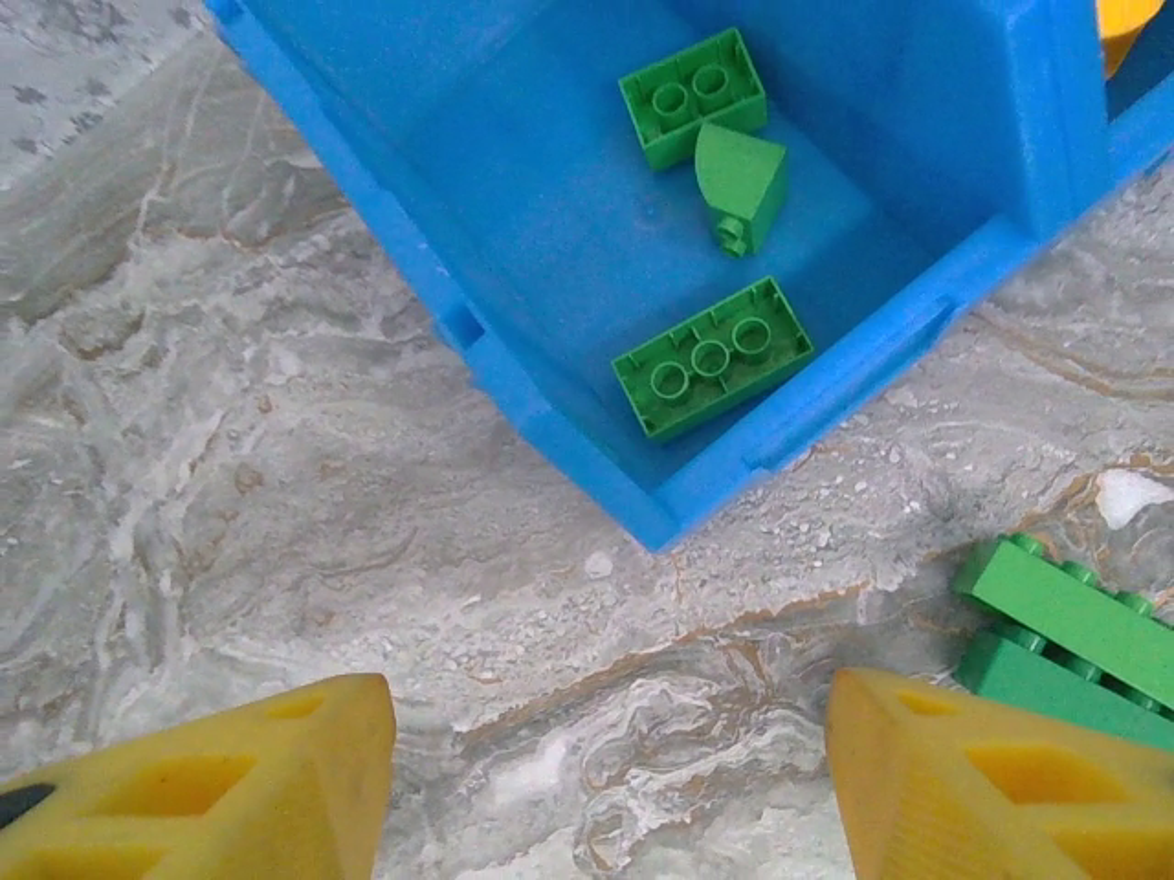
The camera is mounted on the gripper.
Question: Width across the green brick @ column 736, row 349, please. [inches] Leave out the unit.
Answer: 1.3

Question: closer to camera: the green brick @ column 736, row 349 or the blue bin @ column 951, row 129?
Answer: blue bin

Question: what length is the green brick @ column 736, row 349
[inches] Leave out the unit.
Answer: 2.6

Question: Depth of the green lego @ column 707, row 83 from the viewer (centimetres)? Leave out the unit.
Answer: 27.2

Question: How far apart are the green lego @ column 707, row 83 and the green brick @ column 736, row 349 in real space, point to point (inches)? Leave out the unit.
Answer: 4.2

